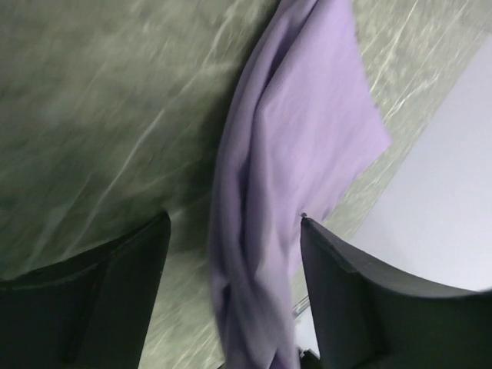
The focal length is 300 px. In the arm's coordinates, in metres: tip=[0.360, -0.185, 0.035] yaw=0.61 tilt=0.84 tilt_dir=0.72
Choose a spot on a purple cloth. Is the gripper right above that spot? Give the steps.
Purple cloth: at (304, 130)
Where the gripper would land: (232, 222)
Offset right in the picture: about 0.060 m
Offset up in the picture: about 0.021 m
Picture right, in the arm's axes = (cos(yaw), sin(yaw)) = (cos(0.61), sin(0.61)) = (0.820, 0.573)
Picture up, in the arm's axes = (-sin(yaw), cos(yaw)) = (-0.573, 0.820)
Move = offset right * picture right + offset up * picture up = 0.060 * (0.820, 0.573) + 0.021 * (-0.573, 0.820) = (0.037, 0.052) m
Goal = tip + move = (0.360, -0.185) + (0.037, 0.052) = (0.397, -0.133) m
Length of the move = sqrt(0.037^2 + 0.052^2) = 0.064 m
Lined up (within 0.02 m)? 0.064 >= 0.02, so no
